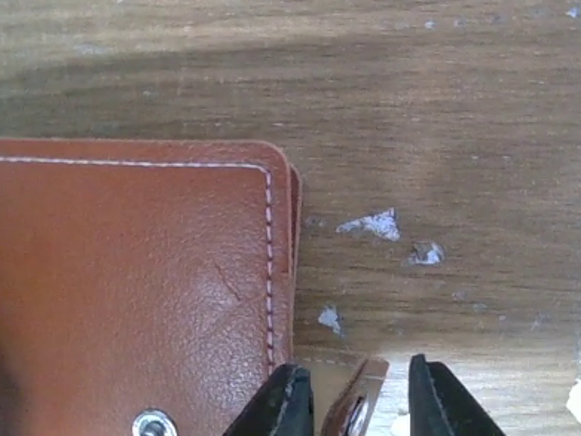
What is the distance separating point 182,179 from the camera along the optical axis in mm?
100

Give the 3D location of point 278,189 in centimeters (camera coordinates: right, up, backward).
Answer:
(-0.2, 0.5, -9.7)

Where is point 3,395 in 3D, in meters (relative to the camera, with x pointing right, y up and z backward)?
(-0.054, -0.034, -0.119)

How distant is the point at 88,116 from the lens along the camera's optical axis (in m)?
0.13

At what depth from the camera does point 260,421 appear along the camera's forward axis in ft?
0.24

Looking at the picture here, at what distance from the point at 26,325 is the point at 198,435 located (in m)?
0.04

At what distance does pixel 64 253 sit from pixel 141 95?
0.129ft

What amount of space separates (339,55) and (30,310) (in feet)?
0.25

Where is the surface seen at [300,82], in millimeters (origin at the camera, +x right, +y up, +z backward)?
(2, 29, -122)

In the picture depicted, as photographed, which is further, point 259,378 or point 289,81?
point 289,81

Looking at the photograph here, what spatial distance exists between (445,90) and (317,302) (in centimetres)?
5.3

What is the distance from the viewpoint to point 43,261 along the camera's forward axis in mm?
110

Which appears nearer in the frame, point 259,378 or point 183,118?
point 259,378

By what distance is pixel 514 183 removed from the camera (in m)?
0.12

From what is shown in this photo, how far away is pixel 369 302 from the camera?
12.6 centimetres

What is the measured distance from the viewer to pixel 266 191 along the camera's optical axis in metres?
0.10

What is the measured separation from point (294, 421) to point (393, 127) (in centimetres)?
6.4

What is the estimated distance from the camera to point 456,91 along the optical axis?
0.12 m

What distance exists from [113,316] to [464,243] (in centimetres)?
7.0

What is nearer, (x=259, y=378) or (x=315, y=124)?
(x=259, y=378)

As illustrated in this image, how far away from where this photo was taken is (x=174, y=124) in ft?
0.42
